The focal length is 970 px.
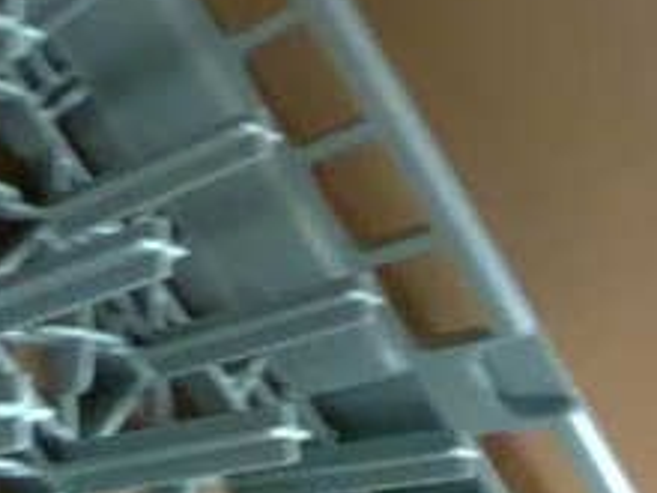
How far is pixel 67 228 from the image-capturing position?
0.917ft

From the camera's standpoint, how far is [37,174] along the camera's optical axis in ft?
0.946

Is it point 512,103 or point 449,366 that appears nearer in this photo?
point 449,366

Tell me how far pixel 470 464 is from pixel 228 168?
5.55 inches

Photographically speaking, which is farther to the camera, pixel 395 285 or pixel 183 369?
pixel 395 285

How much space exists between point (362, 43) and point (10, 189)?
11.3 cm

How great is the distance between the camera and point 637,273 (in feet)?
1.346

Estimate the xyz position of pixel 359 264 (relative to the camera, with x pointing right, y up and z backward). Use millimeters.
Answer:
(8, -6, -327)

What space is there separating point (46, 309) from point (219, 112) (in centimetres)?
9.8

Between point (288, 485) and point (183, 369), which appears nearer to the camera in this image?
point (183, 369)

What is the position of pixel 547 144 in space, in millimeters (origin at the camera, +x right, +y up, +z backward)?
(74, 36, -373)

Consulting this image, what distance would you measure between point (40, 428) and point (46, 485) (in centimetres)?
1.6

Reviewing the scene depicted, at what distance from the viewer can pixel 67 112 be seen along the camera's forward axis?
0.302 m

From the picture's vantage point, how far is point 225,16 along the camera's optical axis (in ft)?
0.984

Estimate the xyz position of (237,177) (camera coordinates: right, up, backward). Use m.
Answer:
(-0.029, 0.022, -0.307)

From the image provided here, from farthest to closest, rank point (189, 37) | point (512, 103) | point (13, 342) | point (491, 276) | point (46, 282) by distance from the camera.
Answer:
point (512, 103)
point (491, 276)
point (189, 37)
point (13, 342)
point (46, 282)

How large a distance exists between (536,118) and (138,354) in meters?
0.165

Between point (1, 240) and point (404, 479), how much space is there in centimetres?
16.2

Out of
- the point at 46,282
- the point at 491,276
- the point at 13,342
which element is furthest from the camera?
the point at 491,276

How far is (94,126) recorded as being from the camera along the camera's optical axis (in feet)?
1.012

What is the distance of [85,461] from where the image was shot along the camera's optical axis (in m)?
0.255

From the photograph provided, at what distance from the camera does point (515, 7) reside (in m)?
0.339

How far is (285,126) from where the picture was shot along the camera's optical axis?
12.56 inches
